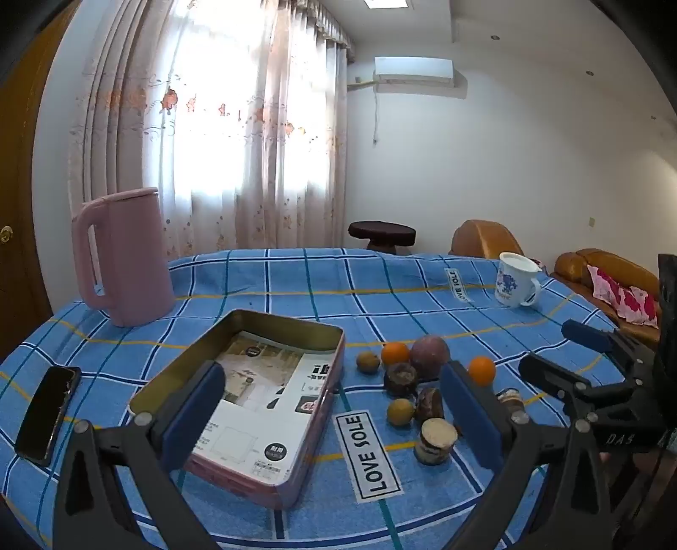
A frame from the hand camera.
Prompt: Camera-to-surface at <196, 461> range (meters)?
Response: Around 0.13 meters

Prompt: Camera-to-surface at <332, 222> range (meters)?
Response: Around 2.42 meters

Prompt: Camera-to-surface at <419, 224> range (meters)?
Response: Around 2.46 meters

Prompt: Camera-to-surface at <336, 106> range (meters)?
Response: Around 2.00 meters

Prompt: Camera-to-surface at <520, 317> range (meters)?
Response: Around 0.41 meters

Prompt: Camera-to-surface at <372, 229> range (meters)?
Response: Around 2.14 meters

